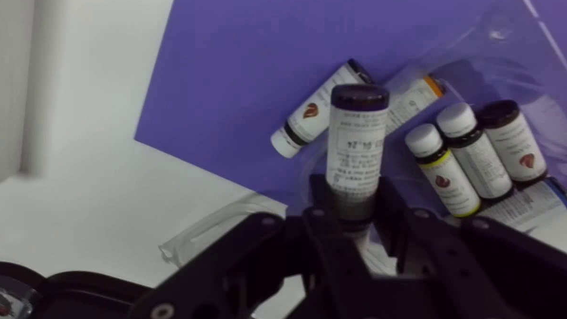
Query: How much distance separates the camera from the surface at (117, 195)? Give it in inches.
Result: about 12.0 in
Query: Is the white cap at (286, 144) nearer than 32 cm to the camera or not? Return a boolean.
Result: true
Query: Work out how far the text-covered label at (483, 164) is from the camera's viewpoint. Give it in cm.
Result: about 23.3 cm
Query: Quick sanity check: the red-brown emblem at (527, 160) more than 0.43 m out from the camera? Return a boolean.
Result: false
